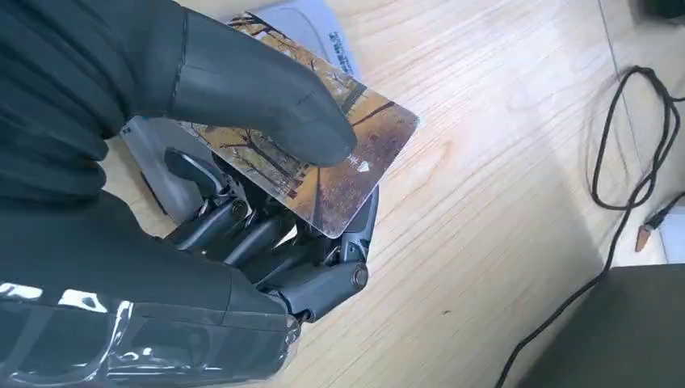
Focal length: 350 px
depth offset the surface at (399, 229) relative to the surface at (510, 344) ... -6.6 centimetres
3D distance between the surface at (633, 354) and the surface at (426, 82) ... 25.9 centimetres
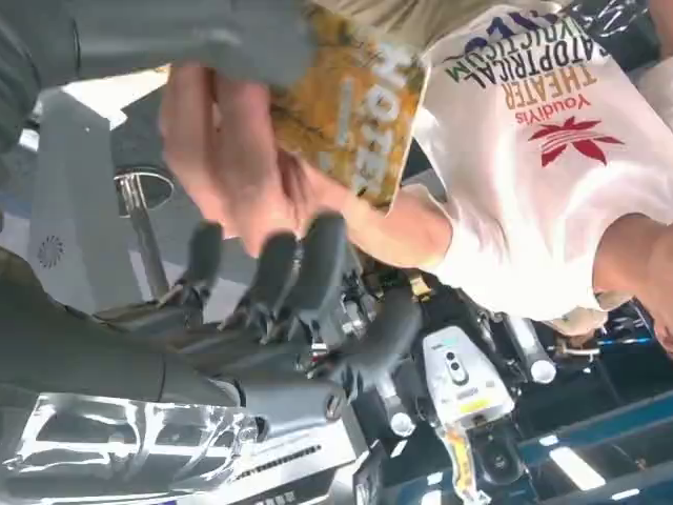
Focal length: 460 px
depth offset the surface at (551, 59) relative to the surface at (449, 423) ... -101.6 centimetres
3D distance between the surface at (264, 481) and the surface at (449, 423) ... 478.7 centimetres
